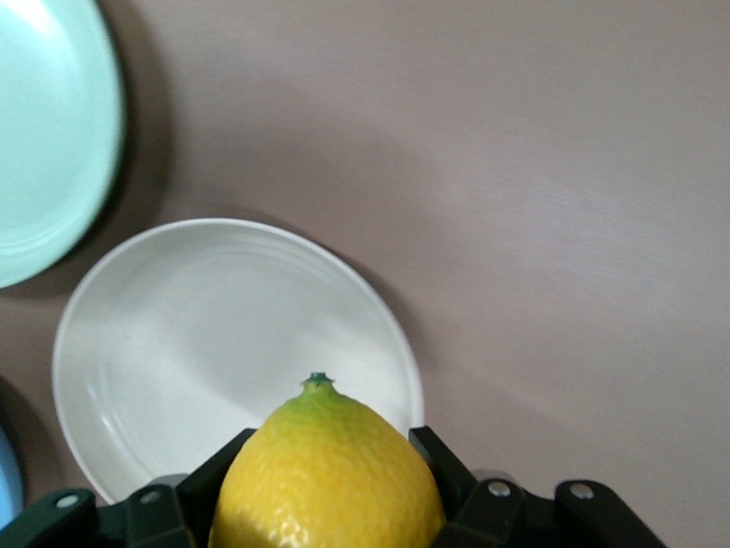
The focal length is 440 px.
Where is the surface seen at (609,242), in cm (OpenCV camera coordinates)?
(12.7, -1.7, 23.0)

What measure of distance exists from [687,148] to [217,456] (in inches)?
9.85

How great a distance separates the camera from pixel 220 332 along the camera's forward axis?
0.817 feet

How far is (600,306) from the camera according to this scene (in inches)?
9.36

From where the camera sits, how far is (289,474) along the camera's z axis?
0.102 metres

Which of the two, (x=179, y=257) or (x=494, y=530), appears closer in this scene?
(x=494, y=530)

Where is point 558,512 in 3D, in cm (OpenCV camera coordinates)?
(4.3, 5.4, 9.9)

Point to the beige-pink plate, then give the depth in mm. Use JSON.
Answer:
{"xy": [205, 344], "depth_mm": 251}

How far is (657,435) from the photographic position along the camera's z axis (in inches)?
9.88

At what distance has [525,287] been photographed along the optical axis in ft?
0.785

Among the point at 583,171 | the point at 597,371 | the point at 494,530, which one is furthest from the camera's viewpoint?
the point at 597,371

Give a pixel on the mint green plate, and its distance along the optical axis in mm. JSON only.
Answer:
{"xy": [47, 136], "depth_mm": 243}

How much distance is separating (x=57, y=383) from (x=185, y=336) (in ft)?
0.261

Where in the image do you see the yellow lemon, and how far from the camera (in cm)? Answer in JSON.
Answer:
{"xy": [329, 474], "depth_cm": 10.1}

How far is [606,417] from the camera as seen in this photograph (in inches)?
9.89

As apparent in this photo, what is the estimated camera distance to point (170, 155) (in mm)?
241

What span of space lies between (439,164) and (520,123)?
4.5cm

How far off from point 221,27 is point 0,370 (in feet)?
0.816

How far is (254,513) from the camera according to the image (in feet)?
0.323

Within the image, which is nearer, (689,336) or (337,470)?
(337,470)
